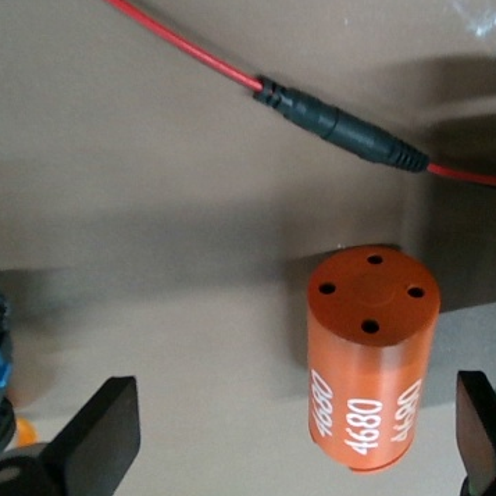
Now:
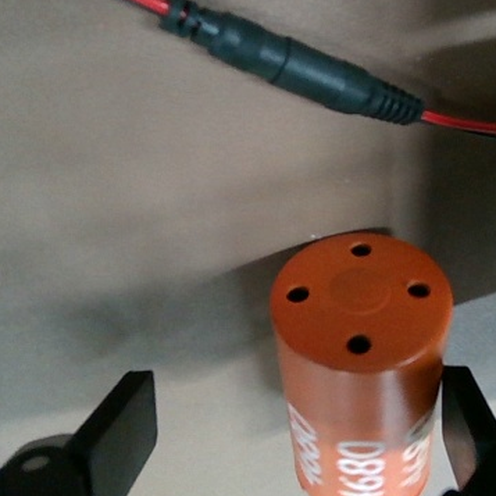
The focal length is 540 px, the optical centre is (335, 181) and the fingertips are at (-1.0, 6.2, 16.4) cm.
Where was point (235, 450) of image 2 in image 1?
[260, 410]
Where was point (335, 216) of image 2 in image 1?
[358, 232]
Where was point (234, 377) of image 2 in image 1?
[267, 348]
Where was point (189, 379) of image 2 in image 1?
[234, 347]
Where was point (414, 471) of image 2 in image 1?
[402, 430]
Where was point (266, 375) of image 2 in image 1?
[292, 350]
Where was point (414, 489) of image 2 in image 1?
[402, 446]
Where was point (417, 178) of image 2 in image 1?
[421, 210]
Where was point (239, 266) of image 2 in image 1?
[284, 263]
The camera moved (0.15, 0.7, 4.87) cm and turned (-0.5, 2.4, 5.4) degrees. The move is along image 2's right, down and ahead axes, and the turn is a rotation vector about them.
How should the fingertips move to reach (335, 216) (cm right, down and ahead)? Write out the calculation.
In image 1: (358, 232)
Lens distortion: small, but the parallax is too slight for a reliable depth
Depth: about 14.6 cm
Right of the camera = (x - centre x) * depth / focal length = (335 - 335) * 14.6 / 540 = 0.0 cm
Down from the camera = (y - centre y) * depth / focal length = (216 - 181) * 14.6 / 540 = 0.9 cm
From the fingertips = (right, down, depth) - fingertips = (0.0, 0.9, 14.6) - (-1.0, 6.2, 16.4) = (1.0, -5.3, -1.8) cm
If I closed now, would that point be between the fingertips? no
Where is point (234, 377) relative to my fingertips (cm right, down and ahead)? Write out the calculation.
In image 1: (267, 348)
Lens distortion: small
Without the rotation = (267, 348) rotated by (0.5, -2.4, -5.4) degrees = (260, 351)
Disparity in x = 260 - 234 = 26 px
Pixels from centre = 260 - 335 = -75 px
Depth = (focal length * move right - pixels from centre * move ahead) / disparity = (540 * 0.15 - (-75) * 4.87) / 26 = (81 - (-365.25)) / 26 = 446.25 / 26 = 17.2 cm
Right of the camera = (x - centre x) * depth / focal length = (234 - 335) * 17.2 / 540 = -3.2 cm
Down from the camera = (y - centre y) * depth / focal length = (377 - 181) * 17.2 / 540 = 6.2 cm
From the fingertips = (right, down, depth) - fingertips = (-3.2, 6.2, 17.2) - (-1.0, 6.2, 16.4) = (-2.2, 0.0, 0.8) cm
If I closed now, would that point be between the fingertips? maybe
